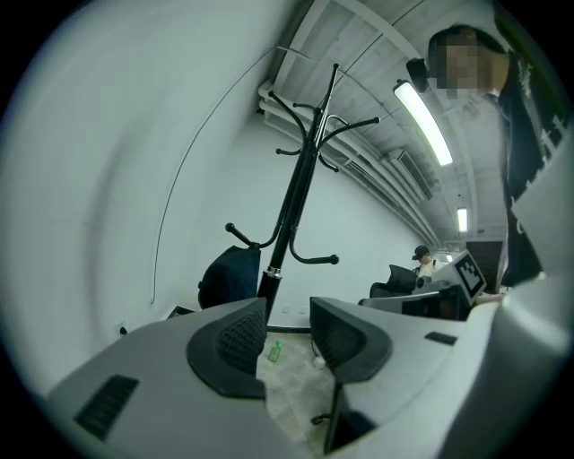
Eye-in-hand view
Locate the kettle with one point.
Not in the image

